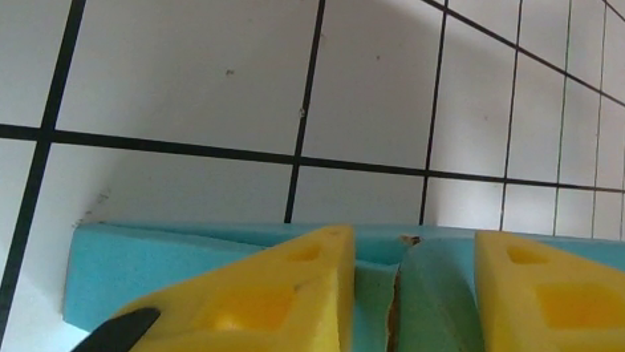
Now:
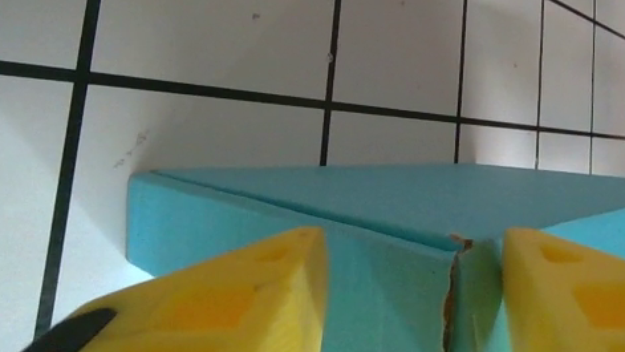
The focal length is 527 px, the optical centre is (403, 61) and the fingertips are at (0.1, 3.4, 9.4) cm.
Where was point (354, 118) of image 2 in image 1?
[322, 174]
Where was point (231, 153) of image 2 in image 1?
[193, 211]
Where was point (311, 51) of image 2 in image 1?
[283, 106]
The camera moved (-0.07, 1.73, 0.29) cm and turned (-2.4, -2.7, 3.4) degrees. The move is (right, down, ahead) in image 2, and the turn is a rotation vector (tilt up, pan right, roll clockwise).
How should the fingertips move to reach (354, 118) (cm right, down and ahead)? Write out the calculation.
Match in image 1: (322, 174)
Lens distortion: small
Without the rotation = (322, 174) rotated by (2.4, 2.7, -3.4) degrees = (354, 154)
Shift in y = 154 - 118 = 36 px
Pixels from centre = 154 - 61 = 93 px
Depth = (focal length × move down - pixels from centre × move ahead) / shift = (527 × 1.73 - 93 × 0.29) / 36 = (911.71 - 26.97) / 36 = 884.74 / 36 = 24.6 cm
Right of the camera = (x - centre x) × depth / focal length = (354 - 403) × 24.6 / 527 = -2.3 cm
Down from the camera = (y - centre y) × depth / focal length = (118 - 61) × 24.6 / 527 = 2.7 cm
From the fingertips = (right, down, depth) - fingertips = (-2.3, 2.7, 24.6) - (0.1, 3.4, 9.4) = (-2.4, -0.7, 15.2) cm
Between the fingers? no
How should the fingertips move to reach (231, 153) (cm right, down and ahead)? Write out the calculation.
Match in image 1: (193, 211)
Lens distortion: small
Without the rotation = (193, 211) rotated by (2.4, 2.7, -3.4) degrees = (232, 196)
Shift in y = 196 - 153 = 43 px
Pixels from centre = 196 - 61 = 135 px
Depth = (focal length × move down - pixels from centre × move ahead) / shift = (527 × 1.73 - 135 × 0.29) / 43 = (911.71 - 39.15) / 43 = 872.56 / 43 = 20.3 cm
Right of the camera = (x - centre x) × depth / focal length = (231 - 403) × 20.3 / 527 = -6.6 cm
Down from the camera = (y - centre y) × depth / focal length = (153 - 61) × 20.3 / 527 = 3.5 cm
From the fingertips = (right, down, depth) - fingertips = (-6.6, 3.5, 20.3) - (0.1, 3.4, 9.4) = (-6.7, 0.1, 10.9) cm
Between the fingers? no
